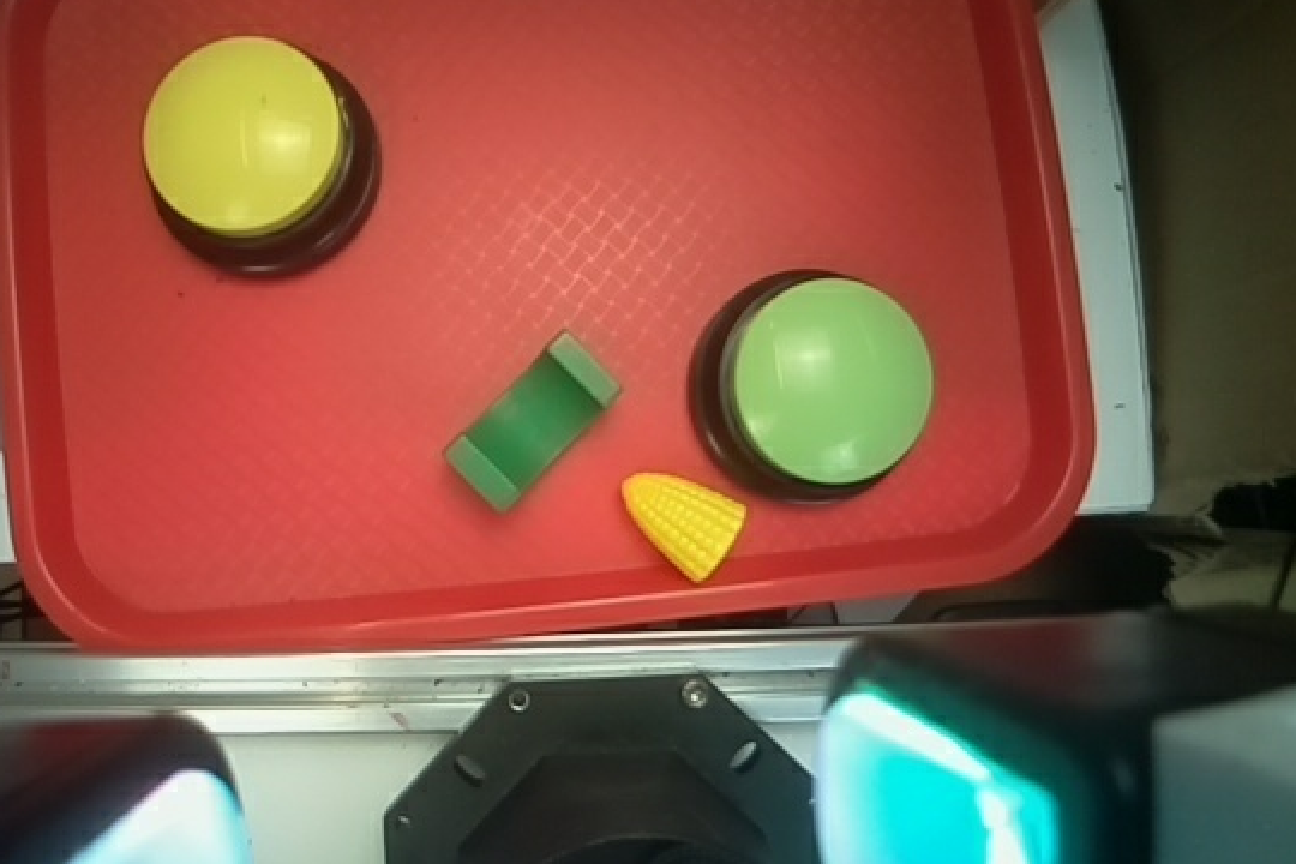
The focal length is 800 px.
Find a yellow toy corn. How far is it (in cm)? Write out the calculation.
Position in the image: (685, 524)
Edges: (622, 495), (731, 550)
Size in the image = sqrt((731 - 622)^2 + (550 - 495)^2) = 122 px
Real size ≈ 4.4 cm
Distance = focal length * real size / size in the image = 800 * 4.4 / 122 = 28.9 cm
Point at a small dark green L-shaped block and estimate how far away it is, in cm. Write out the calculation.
Position in the image: (531, 421)
Edges: (472, 485), (595, 361)
Size in the image = sqrt((595 - 472)^2 + (485 - 361)^2) = 175 px
Real size ≈ 6.0 cm
Distance = focal length * real size / size in the image = 800 * 6.0 / 175 = 27.4 cm
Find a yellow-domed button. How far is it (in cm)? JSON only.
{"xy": [250, 138], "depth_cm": 26.6}
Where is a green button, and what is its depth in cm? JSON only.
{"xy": [834, 382], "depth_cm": 26.9}
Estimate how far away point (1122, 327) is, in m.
0.31
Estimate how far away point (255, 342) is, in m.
0.30
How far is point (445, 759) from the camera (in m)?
0.27
